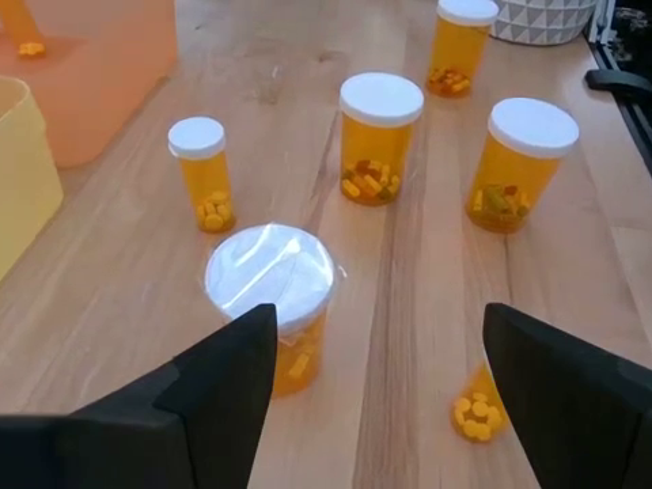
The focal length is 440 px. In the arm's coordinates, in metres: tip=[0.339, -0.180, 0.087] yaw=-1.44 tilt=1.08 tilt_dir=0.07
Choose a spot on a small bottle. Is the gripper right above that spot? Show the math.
Small bottle: at (381, 97)
Going straight down, the gripper lands at: (345, 446)
Offset right in the image ≈ 0.012 m
Offset up in the image ≈ 0.155 m
Image right, in the arm's axes = (cos(yaw), sin(yaw)) = (cos(-1.44), sin(-1.44)) = (0.130, -0.991)
Image up, in the arm's axes = (-sin(yaw), cos(yaw)) = (0.991, 0.130)
Move = offset right × image right + offset up × image up = 0.012 × (0.130, -0.991) + 0.155 × (0.991, 0.130) = (0.155, 0.008) m
Target = tip + move = (0.339, -0.180) + (0.155, 0.008) = (0.494, -0.172) m
Distance to move = √(0.155² + 0.008²) = 0.155 m
Lined up (within 0.02 m)? 0.155 ≥ 0.02, so no
